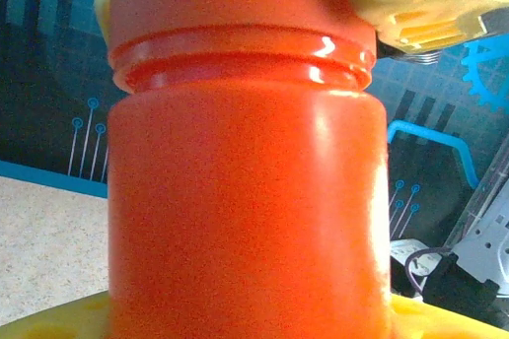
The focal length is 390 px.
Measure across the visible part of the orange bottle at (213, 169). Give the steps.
True span ≈ 4.8 cm
Opposite edges: (109, 169), (386, 169)
Apparent span = 386 − 109 = 277 px
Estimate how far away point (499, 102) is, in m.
0.699
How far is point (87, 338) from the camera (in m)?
0.064
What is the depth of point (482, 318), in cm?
39.6
